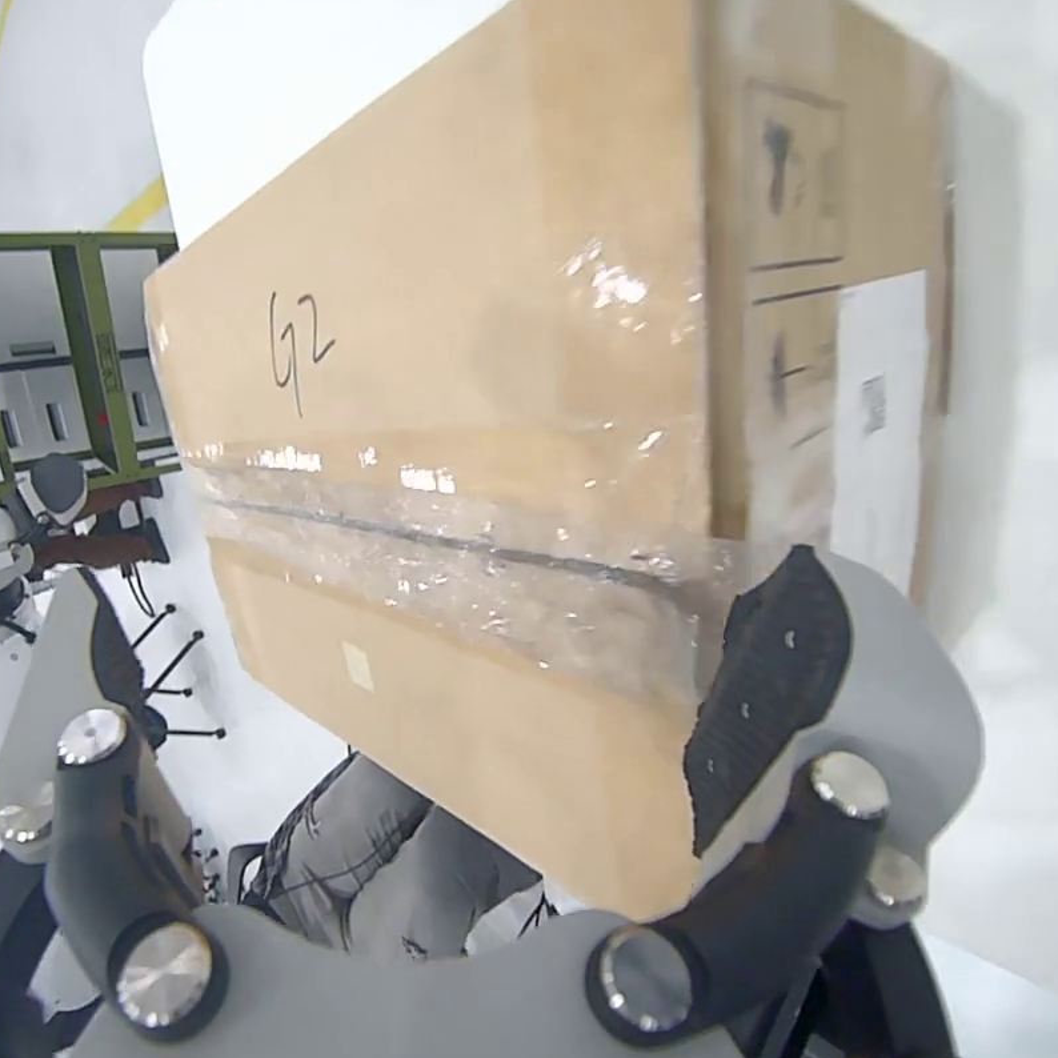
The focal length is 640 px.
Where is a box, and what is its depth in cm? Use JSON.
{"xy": [613, 287], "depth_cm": 12.6}
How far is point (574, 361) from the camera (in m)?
0.139
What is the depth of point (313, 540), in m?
0.264
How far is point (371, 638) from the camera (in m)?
0.250
